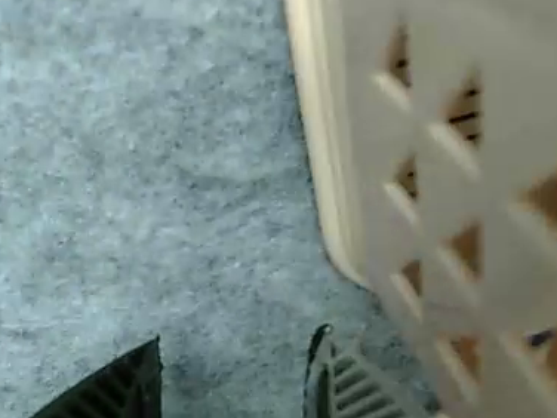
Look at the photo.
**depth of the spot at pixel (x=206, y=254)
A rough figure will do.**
0.13 metres

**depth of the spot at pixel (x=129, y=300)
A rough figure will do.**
0.13 metres

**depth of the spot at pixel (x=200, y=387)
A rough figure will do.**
0.14 metres

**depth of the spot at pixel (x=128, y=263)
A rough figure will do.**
0.12 metres

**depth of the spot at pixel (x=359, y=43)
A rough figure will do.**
0.10 metres

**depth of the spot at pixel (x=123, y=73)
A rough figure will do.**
0.11 metres

